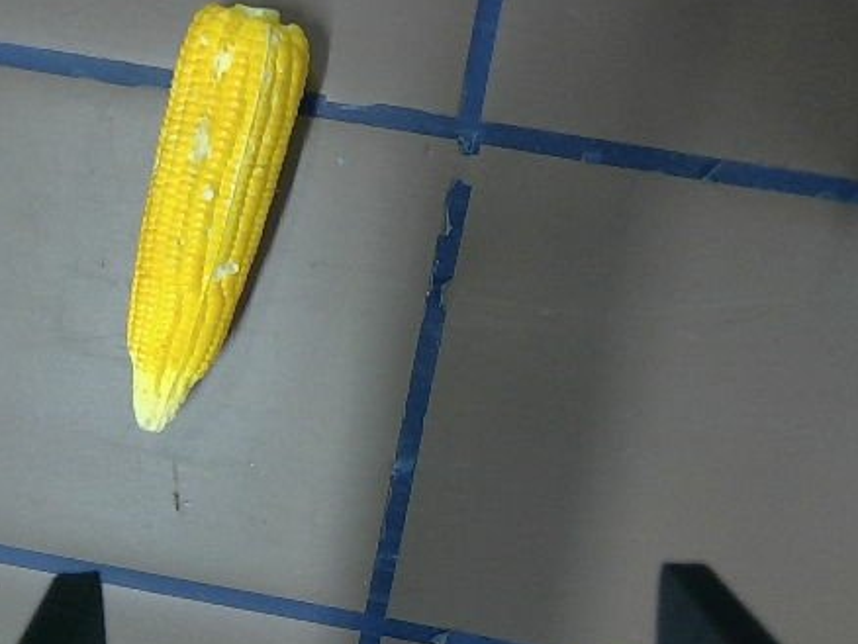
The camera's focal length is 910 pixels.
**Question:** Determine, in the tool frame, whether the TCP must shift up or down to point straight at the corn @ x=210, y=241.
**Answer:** Up

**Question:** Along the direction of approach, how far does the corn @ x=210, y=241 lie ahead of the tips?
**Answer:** Approx. 205 millimeters

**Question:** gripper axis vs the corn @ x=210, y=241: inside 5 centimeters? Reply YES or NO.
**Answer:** NO

